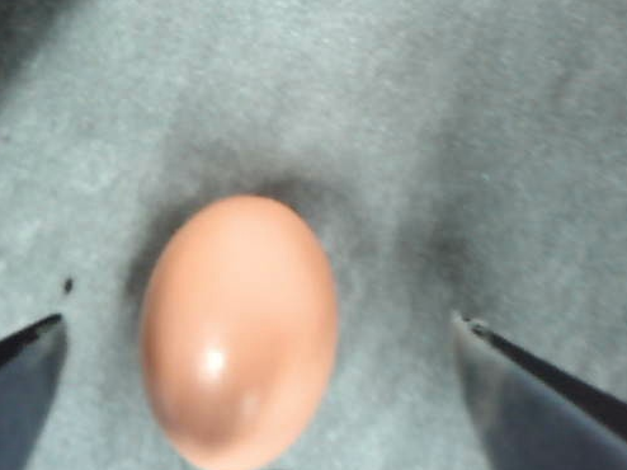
1. Give the lateral move that would center the gripper on the egg seen at (239, 333). Answer in millimetres.
6 to the left
